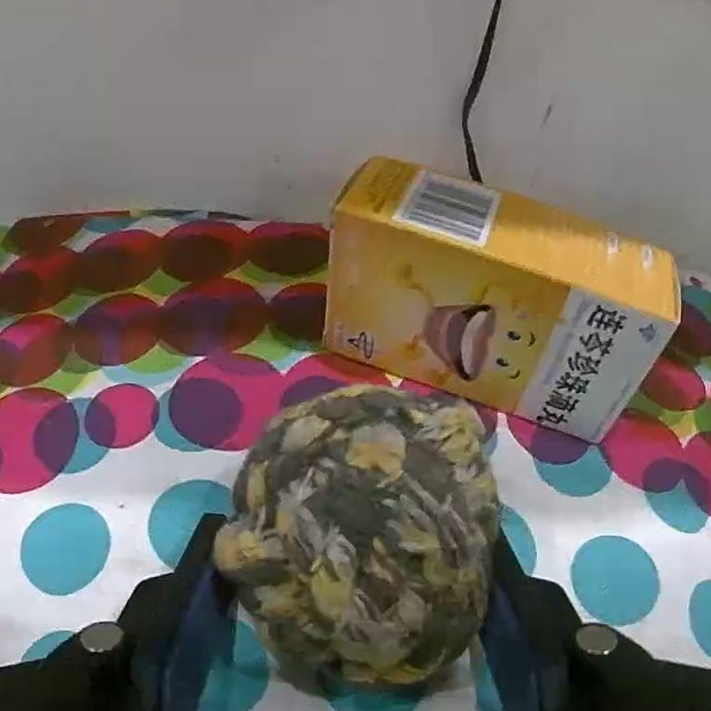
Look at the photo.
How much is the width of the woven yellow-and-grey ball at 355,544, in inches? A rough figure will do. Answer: Close to 2 in.
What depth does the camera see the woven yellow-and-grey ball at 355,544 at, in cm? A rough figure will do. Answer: The woven yellow-and-grey ball at 355,544 sits about 8 cm away.
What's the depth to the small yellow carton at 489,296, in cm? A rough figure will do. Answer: 13 cm.
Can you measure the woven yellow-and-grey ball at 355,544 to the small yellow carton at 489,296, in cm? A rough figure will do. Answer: Just about 7 cm.
